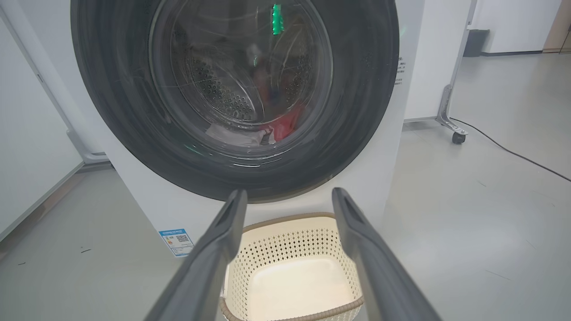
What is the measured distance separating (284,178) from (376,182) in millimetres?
215

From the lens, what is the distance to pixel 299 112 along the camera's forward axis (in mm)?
400

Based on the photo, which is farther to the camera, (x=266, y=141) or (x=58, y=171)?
(x=58, y=171)

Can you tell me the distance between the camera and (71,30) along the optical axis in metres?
0.242

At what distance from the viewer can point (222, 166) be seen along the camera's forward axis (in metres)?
0.385

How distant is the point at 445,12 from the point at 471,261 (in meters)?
0.860

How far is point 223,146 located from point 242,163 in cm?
5.0

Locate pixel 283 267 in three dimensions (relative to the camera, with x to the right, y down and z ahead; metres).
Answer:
(-0.006, 0.238, 0.528)

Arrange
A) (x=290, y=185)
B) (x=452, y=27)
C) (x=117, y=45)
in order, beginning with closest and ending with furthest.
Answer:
(x=117, y=45) → (x=290, y=185) → (x=452, y=27)

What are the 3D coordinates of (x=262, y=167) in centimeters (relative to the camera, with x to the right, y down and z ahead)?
(-4.3, -0.5, 39.4)

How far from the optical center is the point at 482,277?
536mm

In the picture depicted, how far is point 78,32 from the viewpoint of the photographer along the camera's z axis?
9.61 inches

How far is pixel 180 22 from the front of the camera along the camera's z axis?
30.6 centimetres

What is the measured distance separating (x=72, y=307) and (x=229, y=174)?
44.7 centimetres

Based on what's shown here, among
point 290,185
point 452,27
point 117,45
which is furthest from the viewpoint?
point 452,27

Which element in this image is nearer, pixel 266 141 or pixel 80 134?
pixel 266 141

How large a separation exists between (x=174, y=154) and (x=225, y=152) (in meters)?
0.084

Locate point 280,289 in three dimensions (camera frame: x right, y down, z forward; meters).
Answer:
(-0.013, 0.269, 0.487)

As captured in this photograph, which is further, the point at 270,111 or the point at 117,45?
the point at 270,111

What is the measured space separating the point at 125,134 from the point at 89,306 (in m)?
0.397

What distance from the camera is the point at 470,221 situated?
685 mm

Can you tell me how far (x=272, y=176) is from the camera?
397 millimetres

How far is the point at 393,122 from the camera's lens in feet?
1.298
